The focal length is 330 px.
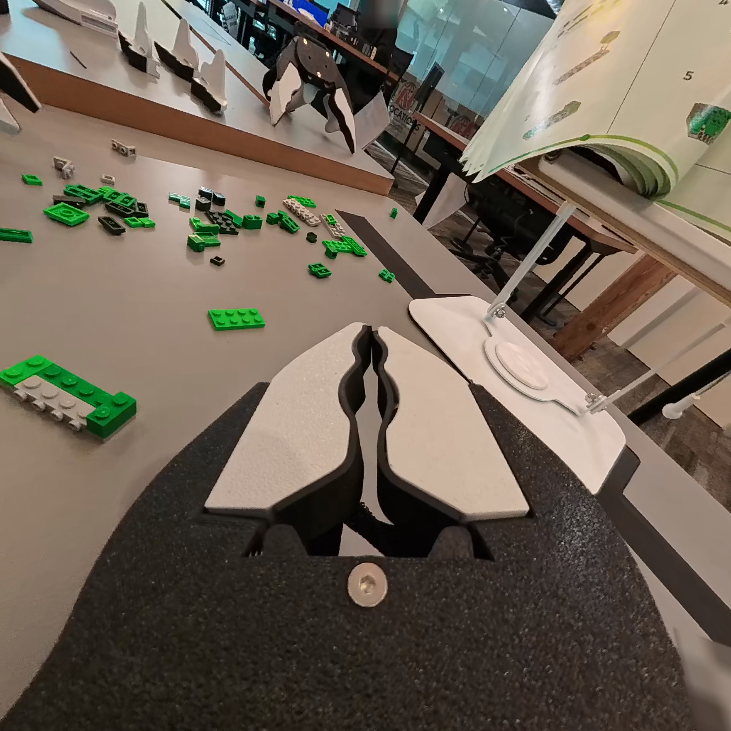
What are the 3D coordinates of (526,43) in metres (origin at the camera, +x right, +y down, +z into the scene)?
(1.704, -3.395, 3.355)

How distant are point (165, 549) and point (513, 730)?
5.5cm

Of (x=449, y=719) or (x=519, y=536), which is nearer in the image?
(x=449, y=719)

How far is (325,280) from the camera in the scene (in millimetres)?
306

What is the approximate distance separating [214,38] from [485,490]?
1.16m

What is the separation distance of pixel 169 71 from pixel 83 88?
0.19m

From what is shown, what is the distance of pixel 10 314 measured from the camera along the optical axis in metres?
0.16

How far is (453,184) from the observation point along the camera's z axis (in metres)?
2.35

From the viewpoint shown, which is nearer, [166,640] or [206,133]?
[166,640]

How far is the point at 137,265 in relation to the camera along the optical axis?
0.22m

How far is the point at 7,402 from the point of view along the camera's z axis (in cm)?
13.8

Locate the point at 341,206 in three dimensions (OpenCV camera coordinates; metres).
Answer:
(-0.032, -0.222, 0.455)

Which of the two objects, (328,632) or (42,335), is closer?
(328,632)

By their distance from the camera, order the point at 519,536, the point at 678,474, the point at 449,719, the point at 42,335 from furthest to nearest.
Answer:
the point at 678,474
the point at 42,335
the point at 519,536
the point at 449,719

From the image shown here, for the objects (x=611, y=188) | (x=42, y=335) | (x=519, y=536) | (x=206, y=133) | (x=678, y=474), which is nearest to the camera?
(x=519, y=536)

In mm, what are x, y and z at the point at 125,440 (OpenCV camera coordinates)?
(-102, 31, 147)

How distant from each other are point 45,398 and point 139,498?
0.11 meters

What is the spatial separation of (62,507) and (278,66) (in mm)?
584

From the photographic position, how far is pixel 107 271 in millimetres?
204

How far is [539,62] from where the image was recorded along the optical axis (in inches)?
10.59

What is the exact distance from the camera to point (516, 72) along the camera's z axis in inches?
137.34

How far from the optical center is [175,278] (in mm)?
224

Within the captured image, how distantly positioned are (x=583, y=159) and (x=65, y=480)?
0.36m
